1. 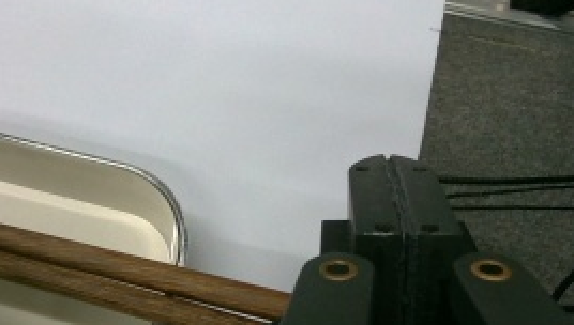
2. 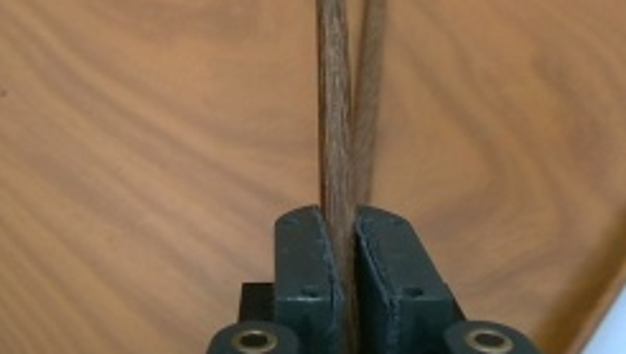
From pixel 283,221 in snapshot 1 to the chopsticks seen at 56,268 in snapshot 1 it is 6.6 centimetres.
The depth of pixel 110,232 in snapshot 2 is 14.1 centimetres.
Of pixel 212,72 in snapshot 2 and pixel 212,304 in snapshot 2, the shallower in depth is pixel 212,304 in snapshot 2.
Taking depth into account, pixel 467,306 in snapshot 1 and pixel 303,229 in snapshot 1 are 8.5 centimetres apart.
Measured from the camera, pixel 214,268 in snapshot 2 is 13.9 centimetres away.
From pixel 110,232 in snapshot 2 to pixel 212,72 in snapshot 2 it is 5.7 centimetres.
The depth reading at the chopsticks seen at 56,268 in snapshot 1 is 10.1 centimetres.
